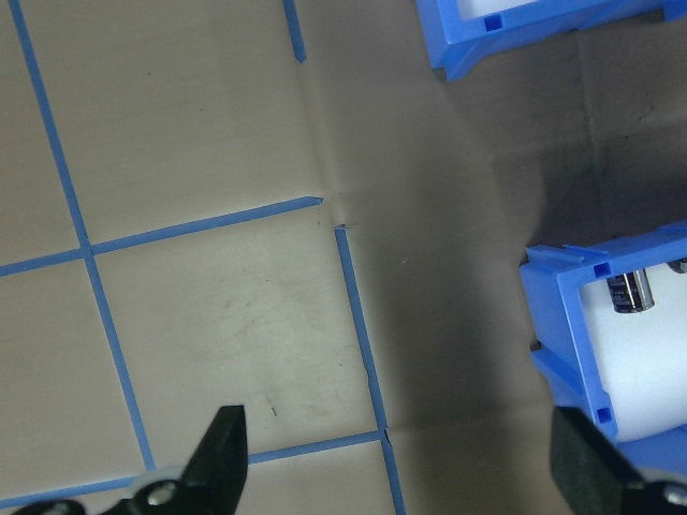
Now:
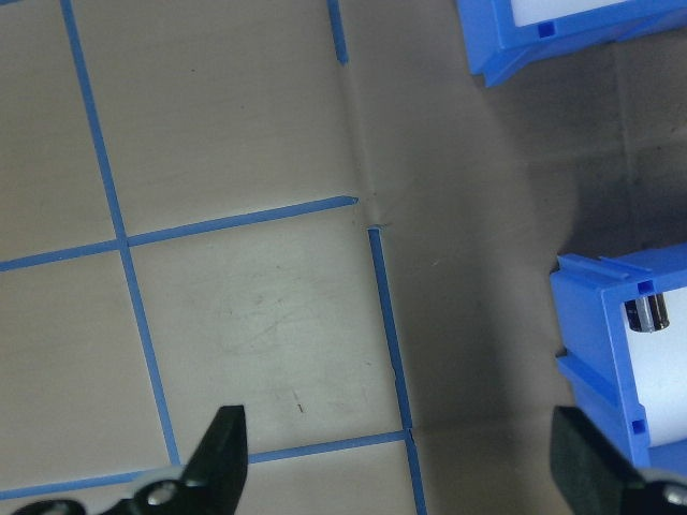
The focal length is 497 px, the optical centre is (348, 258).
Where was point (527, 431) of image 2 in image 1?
[502, 427]
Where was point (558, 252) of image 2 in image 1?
[527, 244]
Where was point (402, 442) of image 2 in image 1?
[377, 442]
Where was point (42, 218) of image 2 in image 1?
[4, 229]
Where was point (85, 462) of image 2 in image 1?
[61, 472]
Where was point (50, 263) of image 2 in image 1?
[15, 274]
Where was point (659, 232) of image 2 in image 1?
[629, 222]
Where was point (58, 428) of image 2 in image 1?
[32, 439]
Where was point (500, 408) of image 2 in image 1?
[475, 404]
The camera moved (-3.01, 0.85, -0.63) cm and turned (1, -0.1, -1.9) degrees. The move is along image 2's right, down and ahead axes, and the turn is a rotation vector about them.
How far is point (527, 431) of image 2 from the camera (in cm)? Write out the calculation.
Same point in image 1: (502, 427)
Lens distortion: small
Without the rotation = (502, 427) rotated by (-1, 0.1, 1.9) degrees = (498, 442)
Shift in x = 498 - 527 = -29 px
Pixels from centre = 498 - 348 = 150 px
Depth = (focal length * move right - pixels from centre * move ahead) / shift = (497 * (-3.01) - 150 * (-0.63)) / (-29) = (-1495.97 - (-94.5)) / (-29) = -1401.47 / (-29) = 48.3 cm
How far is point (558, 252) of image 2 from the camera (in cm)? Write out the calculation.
Same point in image 1: (527, 244)
Lens distortion: small
Without the rotation = (527, 244) rotated by (-1, 0.1, 1.9) degrees = (528, 259)
Shift in x = 528 - 558 = -30 px
Pixels from centre = 528 - 348 = 180 px
Depth = (focal length * move right - pixels from centre * move ahead) / shift = (497 * (-3.01) - 180 * (-0.63)) / (-30) = (-1495.97 - (-113.4)) / (-30) = -1382.57 / (-30) = 46.1 cm
